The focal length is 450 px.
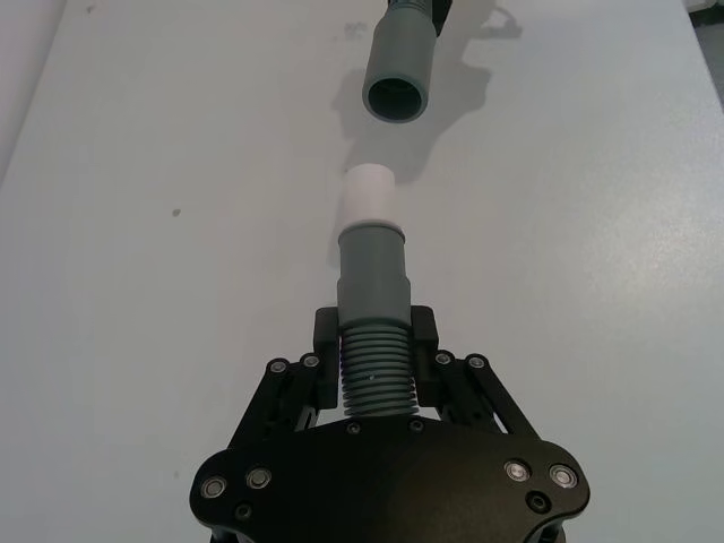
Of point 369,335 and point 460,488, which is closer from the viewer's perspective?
point 460,488

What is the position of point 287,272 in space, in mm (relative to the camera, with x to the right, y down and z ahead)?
(-44, -1, 271)

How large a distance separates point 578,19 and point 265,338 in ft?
1.025

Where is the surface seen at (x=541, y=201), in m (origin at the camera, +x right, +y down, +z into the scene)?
(0.110, -0.043, 0.271)

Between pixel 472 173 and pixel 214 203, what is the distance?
17.4 cm

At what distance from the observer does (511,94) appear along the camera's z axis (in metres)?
0.300

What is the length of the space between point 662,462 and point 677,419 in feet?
0.073

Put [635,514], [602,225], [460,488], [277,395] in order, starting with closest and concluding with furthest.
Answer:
[460,488], [277,395], [635,514], [602,225]

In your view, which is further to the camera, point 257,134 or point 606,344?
point 257,134

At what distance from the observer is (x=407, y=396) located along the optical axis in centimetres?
14.4

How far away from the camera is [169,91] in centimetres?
36.6

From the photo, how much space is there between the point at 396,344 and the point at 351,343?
0.015 metres

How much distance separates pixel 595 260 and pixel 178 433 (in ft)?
0.799

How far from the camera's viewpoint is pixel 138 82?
0.376m

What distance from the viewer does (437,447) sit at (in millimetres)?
96

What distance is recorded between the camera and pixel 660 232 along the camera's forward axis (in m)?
0.248

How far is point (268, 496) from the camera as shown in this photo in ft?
0.282

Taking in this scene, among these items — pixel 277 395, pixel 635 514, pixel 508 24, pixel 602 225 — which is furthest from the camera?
pixel 508 24

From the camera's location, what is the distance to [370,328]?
15.2cm

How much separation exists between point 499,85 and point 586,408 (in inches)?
8.49

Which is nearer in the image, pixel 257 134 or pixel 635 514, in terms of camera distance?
pixel 635 514

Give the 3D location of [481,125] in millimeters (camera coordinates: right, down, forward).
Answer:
(80, -98, 294)

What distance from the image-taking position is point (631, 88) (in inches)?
11.40
